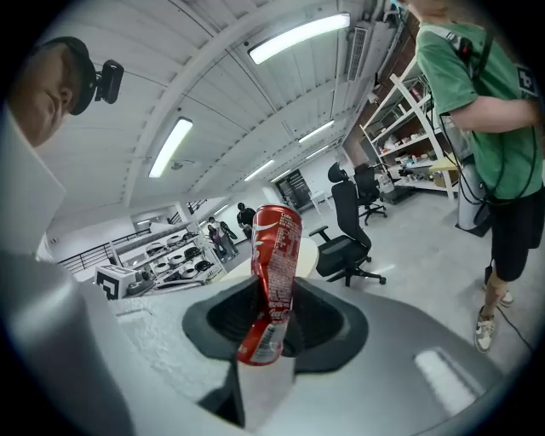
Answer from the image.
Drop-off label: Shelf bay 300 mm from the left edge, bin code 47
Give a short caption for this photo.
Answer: Gripper holding a crushed red can
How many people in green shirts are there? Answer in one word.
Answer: One
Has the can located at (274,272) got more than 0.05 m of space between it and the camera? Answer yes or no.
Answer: Yes
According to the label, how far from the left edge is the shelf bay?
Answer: The shelf bay is 300 mm from the left edge.
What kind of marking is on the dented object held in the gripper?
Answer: White printed lettering
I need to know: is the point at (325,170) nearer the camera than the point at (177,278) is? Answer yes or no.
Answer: No
